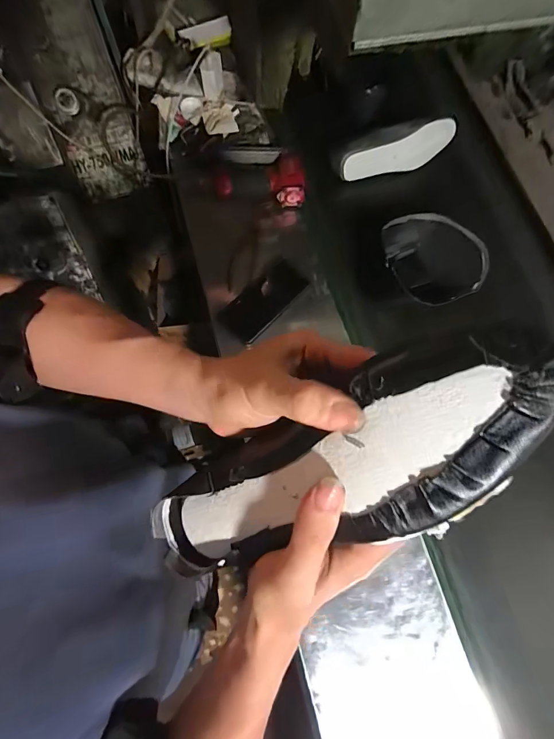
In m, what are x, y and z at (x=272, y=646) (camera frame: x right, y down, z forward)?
(-0.003, 0.181, 0.252)

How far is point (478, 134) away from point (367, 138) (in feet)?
0.757

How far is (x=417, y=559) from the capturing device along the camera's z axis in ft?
1.896

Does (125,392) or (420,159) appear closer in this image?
(125,392)

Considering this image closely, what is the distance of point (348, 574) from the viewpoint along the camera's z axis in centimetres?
24.0

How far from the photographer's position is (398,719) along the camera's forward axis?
0.541 meters

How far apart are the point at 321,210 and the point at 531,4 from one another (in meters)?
0.464

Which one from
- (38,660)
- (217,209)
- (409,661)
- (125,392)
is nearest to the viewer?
(38,660)

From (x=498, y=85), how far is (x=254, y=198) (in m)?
0.678

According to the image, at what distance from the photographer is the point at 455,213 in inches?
35.75

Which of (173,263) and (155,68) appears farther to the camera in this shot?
(173,263)

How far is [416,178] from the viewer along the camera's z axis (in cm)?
88.1

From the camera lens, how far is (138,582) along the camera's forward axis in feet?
1.046

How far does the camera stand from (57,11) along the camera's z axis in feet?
3.188

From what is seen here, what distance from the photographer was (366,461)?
0.206 metres

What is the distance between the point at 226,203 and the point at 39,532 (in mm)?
692

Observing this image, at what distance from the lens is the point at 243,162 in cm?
80.2

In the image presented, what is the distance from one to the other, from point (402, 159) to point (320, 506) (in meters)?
0.858

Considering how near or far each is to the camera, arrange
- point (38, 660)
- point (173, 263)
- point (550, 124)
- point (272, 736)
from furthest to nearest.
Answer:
1. point (173, 263)
2. point (272, 736)
3. point (550, 124)
4. point (38, 660)

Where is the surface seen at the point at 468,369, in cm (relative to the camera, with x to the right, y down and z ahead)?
(9.0, 0.0, 18.2)

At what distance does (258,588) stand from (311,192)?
29.26 inches

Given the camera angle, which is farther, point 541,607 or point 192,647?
point 541,607

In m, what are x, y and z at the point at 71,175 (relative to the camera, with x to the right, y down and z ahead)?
(-0.507, -0.478, 0.955)
